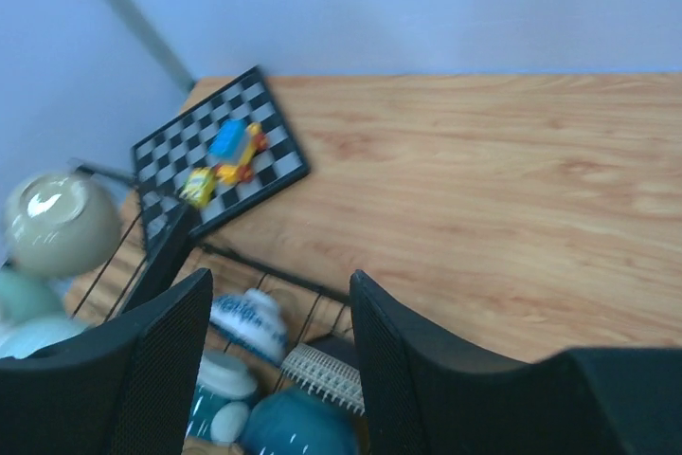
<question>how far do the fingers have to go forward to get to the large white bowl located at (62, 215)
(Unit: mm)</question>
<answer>169 millimetres</answer>
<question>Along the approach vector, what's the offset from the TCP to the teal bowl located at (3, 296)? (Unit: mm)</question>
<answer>102 millimetres</answer>
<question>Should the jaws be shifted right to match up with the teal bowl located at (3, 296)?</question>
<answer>No</answer>
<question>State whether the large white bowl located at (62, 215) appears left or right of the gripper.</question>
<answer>Left</answer>
